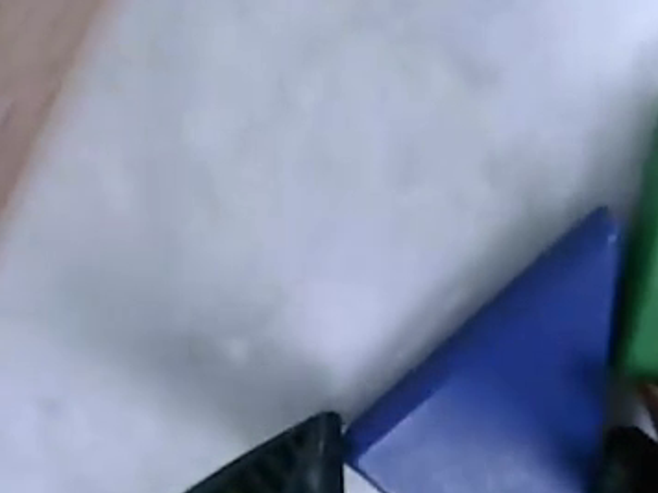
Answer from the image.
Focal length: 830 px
Operator: Depth of the dark blue triangle @ (487, 427) from the viewer? Measure in centimetres.
Robot: 10.3 centimetres.
Operator: Measure the spot at pixel (119, 447) to the dark blue triangle @ (487, 427), straight line. Measure in centimetres.
Robot: 5.2 centimetres.
Operator: distance camera the spot at pixel (119, 447)
Measure in centimetres.
Robot: 11.7 centimetres.
Operator: Give me the depth of the spot at pixel (416, 268). Measure in centimetres.
Robot: 10.6 centimetres.
Operator: The spot at pixel (300, 72) is how far from the camera? Measure in centimetres.
Robot: 9.9 centimetres.
Operator: What distance separates the spot at pixel (435, 488) from the camera? Measure in centimetres.
Robot: 10.6 centimetres.
Operator: Depth to the spot at pixel (573, 438), please. Measure in centimetres.
Robot: 10.3 centimetres.
Operator: I'd like the distance from the camera to the spot at pixel (573, 412). Measure in centimetres.
Robot: 10.2 centimetres.
